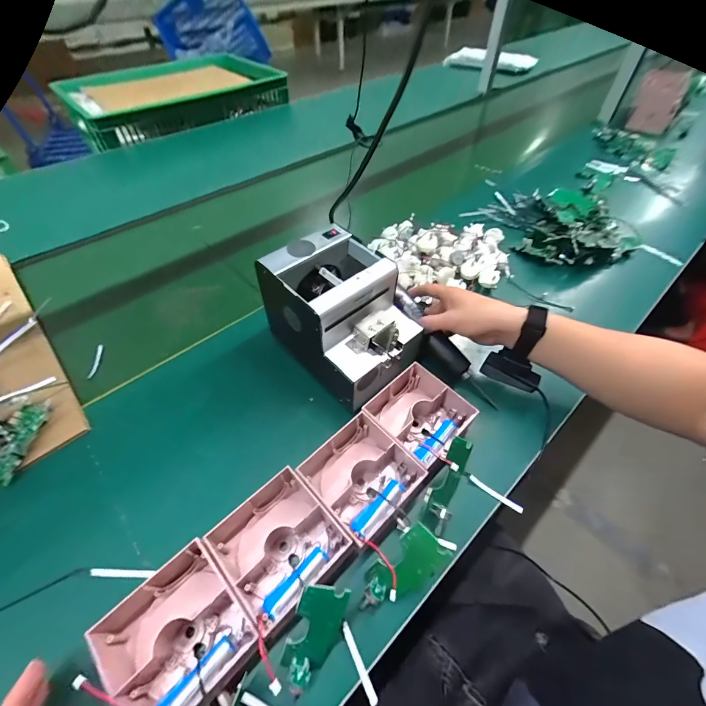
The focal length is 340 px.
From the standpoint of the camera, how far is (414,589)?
0.327 metres

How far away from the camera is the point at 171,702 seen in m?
0.268

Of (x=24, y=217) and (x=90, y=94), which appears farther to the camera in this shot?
(x=90, y=94)

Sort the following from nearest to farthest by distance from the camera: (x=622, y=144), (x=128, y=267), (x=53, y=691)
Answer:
(x=53, y=691) < (x=128, y=267) < (x=622, y=144)

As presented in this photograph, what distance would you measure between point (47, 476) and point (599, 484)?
130.8 cm

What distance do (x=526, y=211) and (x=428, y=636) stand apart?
791 mm

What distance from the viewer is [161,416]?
451 mm

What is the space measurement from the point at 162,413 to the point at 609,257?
32.00 inches

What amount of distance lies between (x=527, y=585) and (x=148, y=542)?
465 mm

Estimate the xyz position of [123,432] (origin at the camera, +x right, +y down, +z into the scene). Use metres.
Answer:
(-0.290, 0.100, 0.433)

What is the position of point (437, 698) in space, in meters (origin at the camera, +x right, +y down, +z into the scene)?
(0.093, 0.378, 0.374)

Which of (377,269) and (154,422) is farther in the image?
(154,422)

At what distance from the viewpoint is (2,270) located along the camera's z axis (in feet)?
2.006

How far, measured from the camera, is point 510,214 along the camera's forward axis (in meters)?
0.722

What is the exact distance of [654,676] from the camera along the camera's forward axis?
0.224 meters

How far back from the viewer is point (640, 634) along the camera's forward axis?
253 millimetres

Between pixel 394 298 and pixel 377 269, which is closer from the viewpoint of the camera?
pixel 377 269

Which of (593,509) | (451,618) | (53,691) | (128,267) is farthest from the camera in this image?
(593,509)

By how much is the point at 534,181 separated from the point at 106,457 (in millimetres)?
1157

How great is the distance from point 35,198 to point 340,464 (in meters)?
0.874

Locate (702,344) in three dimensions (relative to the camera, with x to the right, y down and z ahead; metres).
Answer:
(1.107, -0.026, 1.085)

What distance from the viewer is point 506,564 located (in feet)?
1.521

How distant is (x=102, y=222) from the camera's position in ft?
2.284
